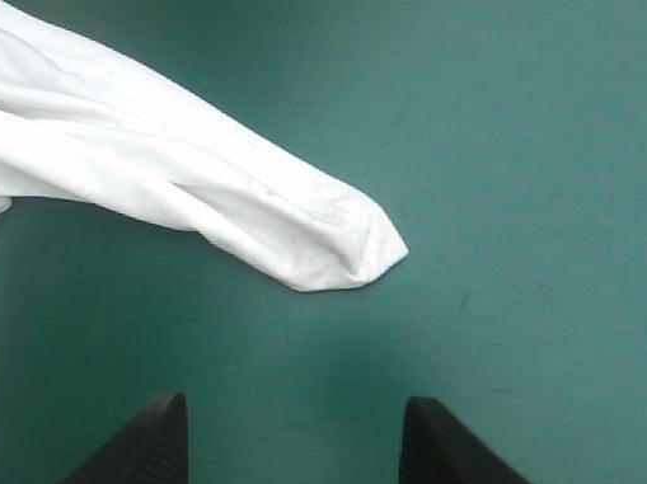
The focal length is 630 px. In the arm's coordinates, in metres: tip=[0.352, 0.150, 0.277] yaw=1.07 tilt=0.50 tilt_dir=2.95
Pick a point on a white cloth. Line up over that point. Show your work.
White cloth: at (4, 104)
Going straight down, the gripper lands at: (349, 385)
Error right in the picture ≈ -0.188 m
Error up in the picture ≈ 0.146 m
Picture right, in the arm's axes = (cos(yaw), sin(yaw)) = (cos(1.07), sin(1.07)) = (0.480, 0.877)
Picture up, in the arm's axes = (-sin(yaw), cos(yaw)) = (-0.877, 0.480)
Move = error right × picture right + error up × picture up = -0.188 × (0.480, 0.877) + 0.146 × (-0.877, 0.480) = (-0.218, -0.095) m
Goal = tip + move = (0.352, 0.150) + (-0.218, -0.095) = (0.134, 0.055) m
Length of the move = √((-0.218)² + (-0.095)²) = 0.238 m
Already lined up (within 0.02 m)? 0.238 ≥ 0.02, so no
